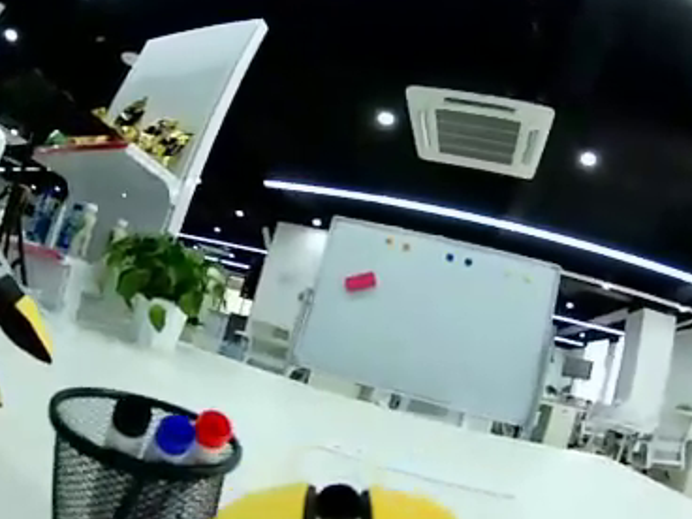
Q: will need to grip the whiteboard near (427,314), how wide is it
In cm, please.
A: 57.9 centimetres
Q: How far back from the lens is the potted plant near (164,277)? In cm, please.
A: 90.1 centimetres
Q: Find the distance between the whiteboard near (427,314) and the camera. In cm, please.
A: 138.6 centimetres
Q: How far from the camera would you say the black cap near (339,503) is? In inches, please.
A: 4.4 inches
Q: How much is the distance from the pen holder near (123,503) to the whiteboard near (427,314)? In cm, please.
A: 133.2 centimetres
